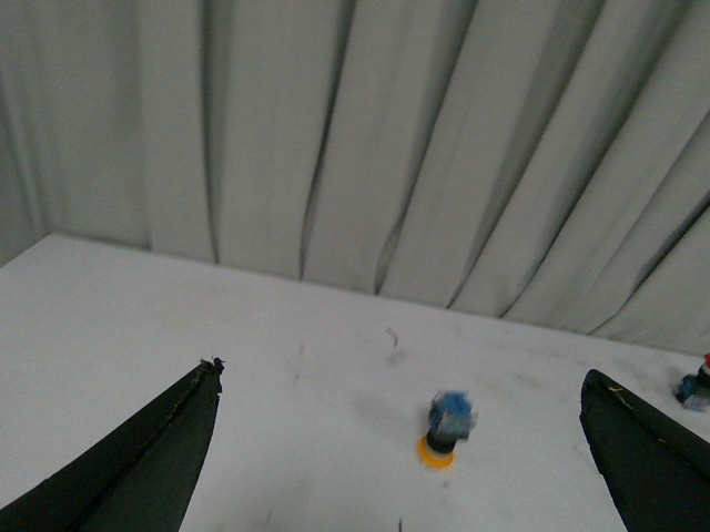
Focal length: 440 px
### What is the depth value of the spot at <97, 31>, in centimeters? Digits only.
46

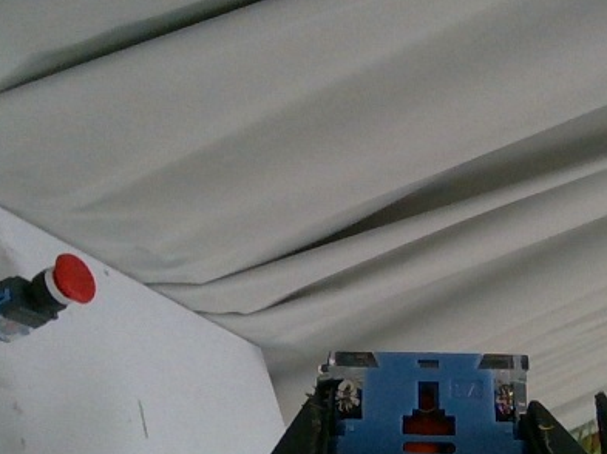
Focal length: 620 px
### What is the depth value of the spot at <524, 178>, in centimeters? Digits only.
68

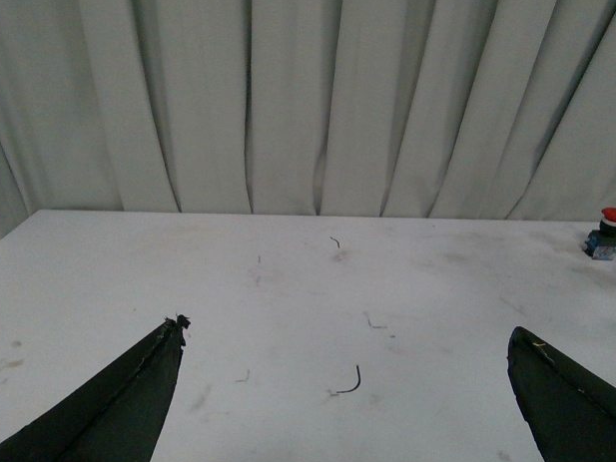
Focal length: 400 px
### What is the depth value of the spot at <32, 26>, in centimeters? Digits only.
51

